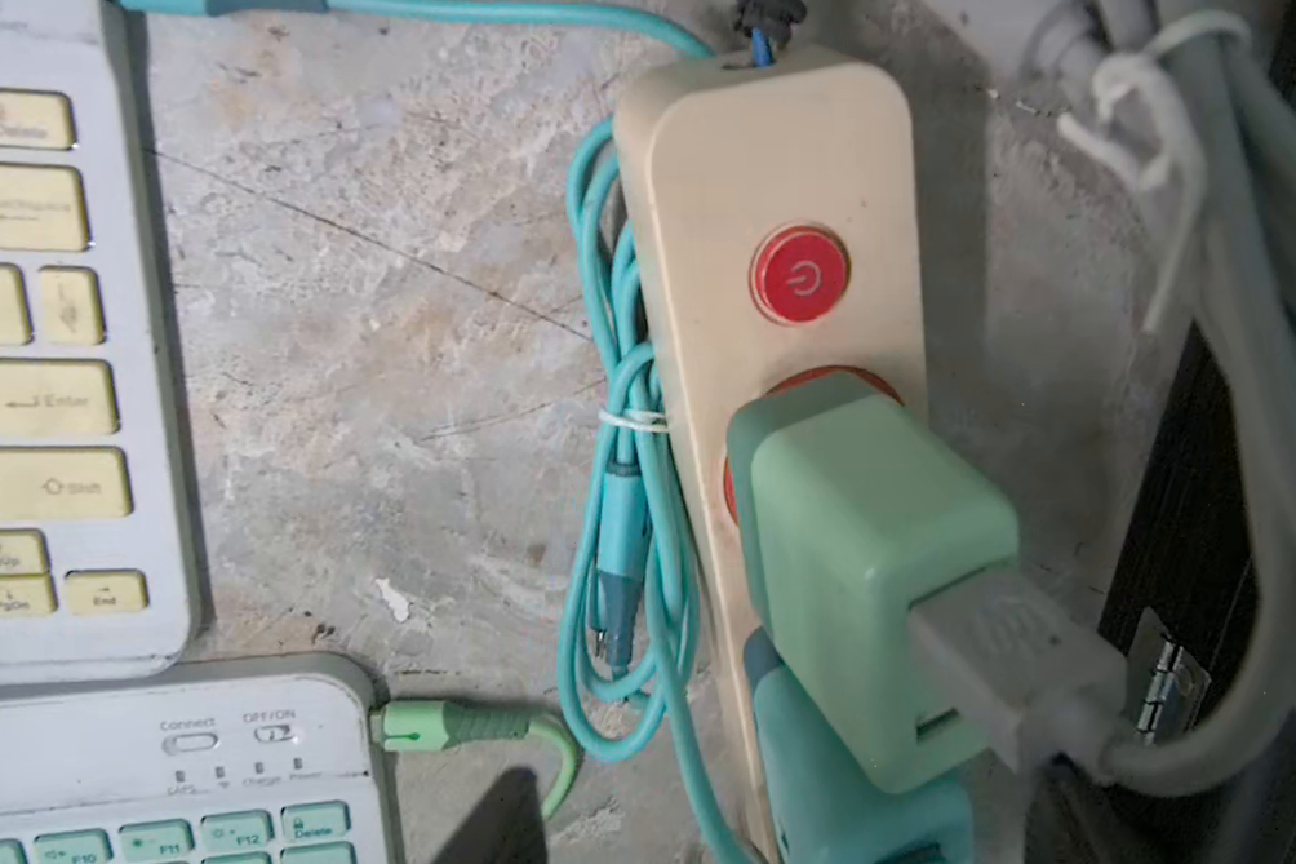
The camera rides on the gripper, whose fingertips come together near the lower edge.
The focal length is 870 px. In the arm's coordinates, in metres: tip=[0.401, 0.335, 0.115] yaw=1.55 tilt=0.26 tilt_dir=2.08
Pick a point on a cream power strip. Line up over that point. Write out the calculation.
Cream power strip: at (767, 165)
Where the gripper would land: (690, 492)
Offset right in the picture ≈ 0.015 m
Offset up in the picture ≈ 0.055 m
Picture right, in the arm's axes = (cos(yaw), sin(yaw)) = (cos(1.55), sin(1.55)) = (0.021, 1.000)
Picture up, in the arm's axes = (-sin(yaw), cos(yaw)) = (-1.000, 0.021)
Move = offset right × picture right + offset up × picture up = 0.015 × (0.021, 1.000) + 0.055 × (-1.000, 0.021) = (-0.055, 0.016) m
New position = tip + move = (0.401, 0.335) + (-0.055, 0.016) = (0.346, 0.351) m
Distance to move = √((-0.055)² + 0.016²) = 0.057 m
Lined up already (within 0.02 m)? 0.057 ≥ 0.02, so no
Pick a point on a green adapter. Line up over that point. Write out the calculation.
Green adapter: at (870, 515)
Where the gripper would land: (690, 492)
Offset right in the picture ≈ 0.023 m
Offset up in the picture ≈ 0.012 m (measured parallel to the ground, though from here the point appears below the landing spot)
Picture right, in the arm's axes = (cos(yaw), sin(yaw)) = (cos(1.55), sin(1.55)) = (0.021, 1.000)
Picture up, in the arm's axes = (-sin(yaw), cos(yaw)) = (-1.000, 0.021)
Move = offset right × picture right + offset up × picture up = 0.023 × (0.021, 1.000) + 0.012 × (-1.000, 0.021) = (-0.012, 0.023) m
New position = tip + move = (0.401, 0.335) + (-0.012, 0.023) = (0.389, 0.358) m
Distance to move = √((-0.012)² + 0.023²) = 0.026 m
Lined up already (within 0.02 m)? 0.026 ≥ 0.02, so no
